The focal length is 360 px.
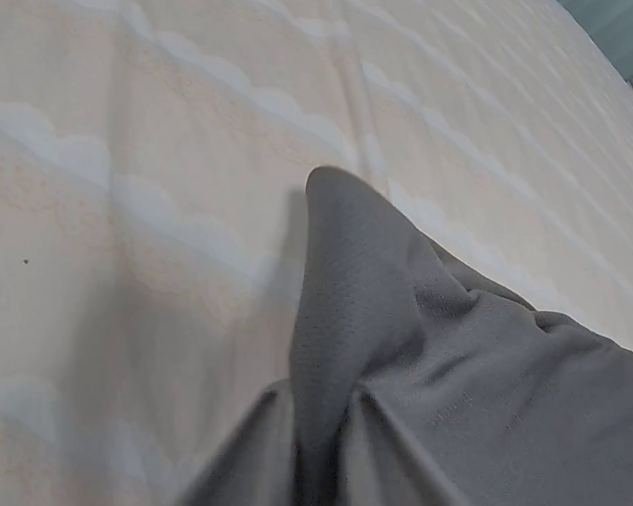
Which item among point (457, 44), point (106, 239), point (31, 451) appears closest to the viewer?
point (31, 451)

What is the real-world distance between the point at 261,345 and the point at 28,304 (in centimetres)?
7.7

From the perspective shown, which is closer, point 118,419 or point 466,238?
point 118,419

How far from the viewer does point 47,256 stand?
98mm

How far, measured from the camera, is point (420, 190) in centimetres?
19.3

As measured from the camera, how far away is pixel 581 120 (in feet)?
1.376

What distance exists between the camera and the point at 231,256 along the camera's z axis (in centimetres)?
13.1

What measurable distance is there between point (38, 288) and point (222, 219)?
0.221 ft

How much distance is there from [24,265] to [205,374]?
0.220 feet

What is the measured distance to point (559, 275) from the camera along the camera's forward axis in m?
0.245

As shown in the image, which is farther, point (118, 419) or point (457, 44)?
point (457, 44)

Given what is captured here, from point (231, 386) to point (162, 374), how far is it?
0.023 meters

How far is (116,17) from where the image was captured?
132mm

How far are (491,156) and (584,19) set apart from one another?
163.7 cm

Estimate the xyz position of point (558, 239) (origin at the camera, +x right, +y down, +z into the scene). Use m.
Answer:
(0.195, -0.006, 0.261)

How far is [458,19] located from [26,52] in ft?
1.232

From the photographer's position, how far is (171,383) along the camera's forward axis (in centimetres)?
10.9

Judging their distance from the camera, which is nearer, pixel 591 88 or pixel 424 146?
pixel 424 146

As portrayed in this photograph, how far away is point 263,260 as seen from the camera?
137mm

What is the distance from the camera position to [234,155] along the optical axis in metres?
0.144

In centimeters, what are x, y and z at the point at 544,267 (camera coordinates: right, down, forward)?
(16.2, 1.4, 23.6)

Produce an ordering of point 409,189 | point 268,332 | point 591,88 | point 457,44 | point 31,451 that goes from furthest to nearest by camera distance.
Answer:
point 591,88, point 457,44, point 409,189, point 268,332, point 31,451

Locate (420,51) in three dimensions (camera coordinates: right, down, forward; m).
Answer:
(0.081, -0.152, 0.246)
